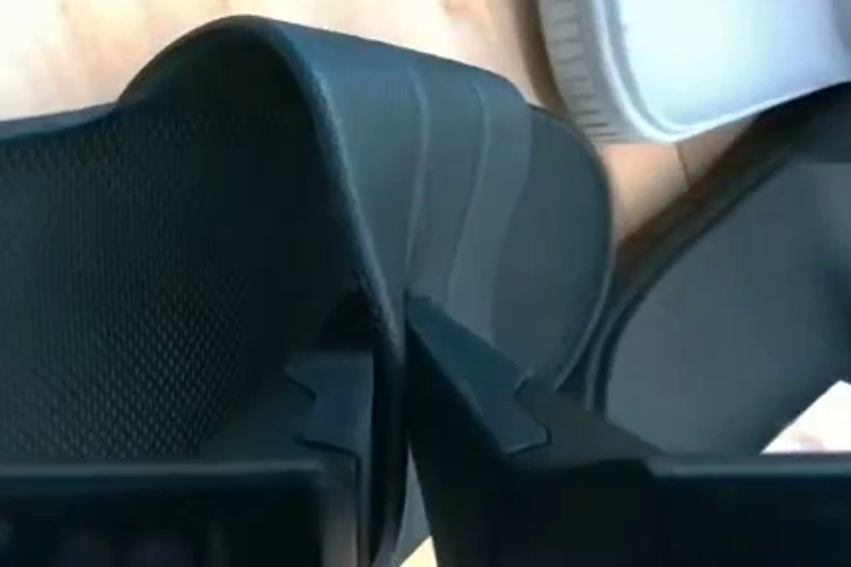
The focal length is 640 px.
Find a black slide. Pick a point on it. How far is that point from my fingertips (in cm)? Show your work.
Where the fingertips would meet: at (402, 325), depth ≈ 10.9 cm
Black slide: at (769, 304), depth ≈ 22.3 cm
Ahead = object depth − fingertip depth = 22.3 − 10.9 = 11.4 cm
Right of the fingertips ≈ 14.1 cm
Down from the fingertips ≈ 1.2 cm
Total distance = √(ahead² + right² + down²) = √(11.4² + 14.1² + 1.2²) = 18.2 cm
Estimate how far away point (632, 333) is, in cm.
19.0
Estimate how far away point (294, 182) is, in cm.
13.6
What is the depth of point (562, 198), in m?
0.182
